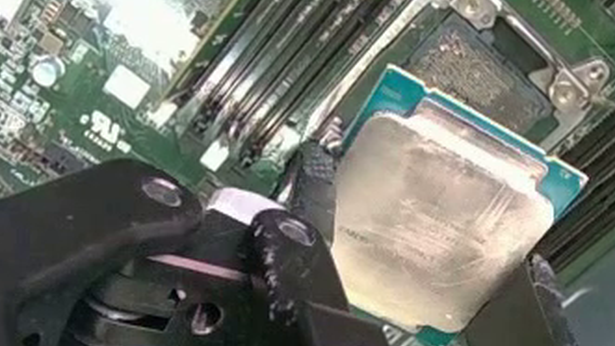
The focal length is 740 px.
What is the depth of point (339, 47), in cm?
25.5
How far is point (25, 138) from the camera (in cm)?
27.6
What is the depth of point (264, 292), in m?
0.101
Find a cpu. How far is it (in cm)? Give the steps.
Pixel: (437, 224)
Opposite edges: (337, 161), (516, 267)
Apparent size = sqrt((516 - 337)^2 + (267 - 161)^2) = 208 px
True size ≈ 4.2 cm
Depth = focal length * true size / apparent size = 740 * 4.2 / 208 = 14.9 cm
